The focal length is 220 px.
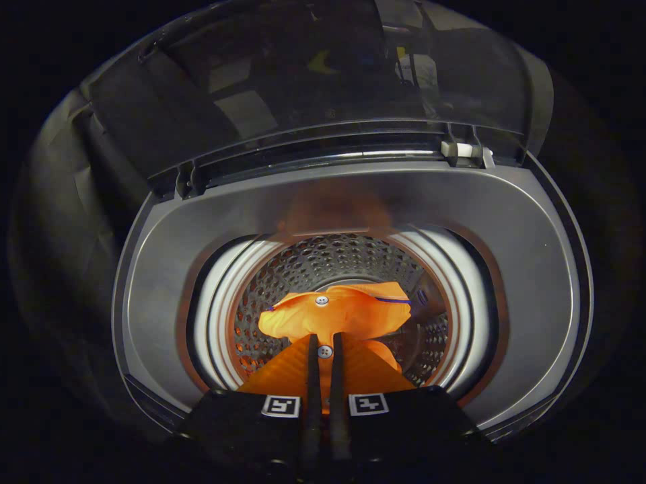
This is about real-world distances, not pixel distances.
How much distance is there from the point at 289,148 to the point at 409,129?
3.66 inches

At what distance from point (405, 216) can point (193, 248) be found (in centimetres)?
19.7

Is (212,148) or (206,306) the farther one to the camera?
(206,306)

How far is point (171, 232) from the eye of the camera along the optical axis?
167mm

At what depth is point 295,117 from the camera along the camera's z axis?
134 mm

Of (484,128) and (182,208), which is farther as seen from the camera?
(182,208)

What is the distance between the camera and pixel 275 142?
154 millimetres

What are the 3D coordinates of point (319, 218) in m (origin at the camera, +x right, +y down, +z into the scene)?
(-0.003, -0.023, 0.186)

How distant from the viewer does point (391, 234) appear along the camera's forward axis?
0.197 m

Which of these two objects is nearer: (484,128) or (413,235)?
(484,128)

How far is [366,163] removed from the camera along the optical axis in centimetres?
14.4

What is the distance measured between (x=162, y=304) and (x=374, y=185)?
20.7 centimetres

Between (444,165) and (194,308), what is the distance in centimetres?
26.0

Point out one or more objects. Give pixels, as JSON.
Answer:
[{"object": "top-loading washing machine", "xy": [515, 269]}, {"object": "orange garment", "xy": [336, 315]}]

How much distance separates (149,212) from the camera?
0.547 feet

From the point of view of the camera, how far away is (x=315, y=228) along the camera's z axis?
7.86 inches

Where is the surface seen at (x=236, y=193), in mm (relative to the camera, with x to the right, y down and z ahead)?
(-68, -44, 162)

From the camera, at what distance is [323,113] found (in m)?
0.130
